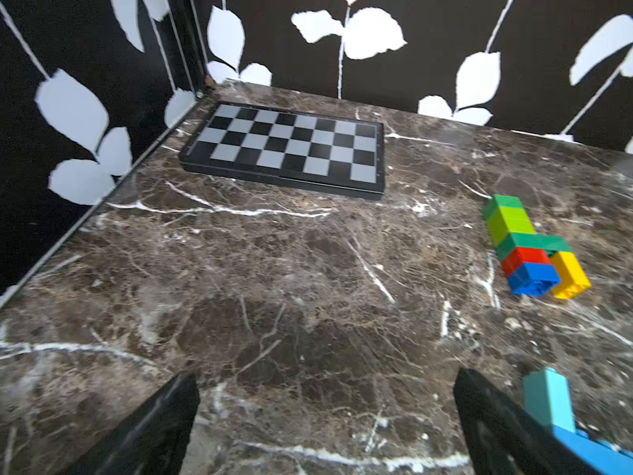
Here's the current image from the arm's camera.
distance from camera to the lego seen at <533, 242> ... 29 cm.
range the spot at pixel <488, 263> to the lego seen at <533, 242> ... 5 cm.
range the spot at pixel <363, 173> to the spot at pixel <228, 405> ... 28 cm.
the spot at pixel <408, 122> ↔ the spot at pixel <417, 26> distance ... 14 cm.
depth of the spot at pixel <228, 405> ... 22 cm.
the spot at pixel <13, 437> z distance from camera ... 21 cm.
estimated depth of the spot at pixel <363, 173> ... 35 cm.
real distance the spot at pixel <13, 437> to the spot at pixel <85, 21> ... 43 cm.
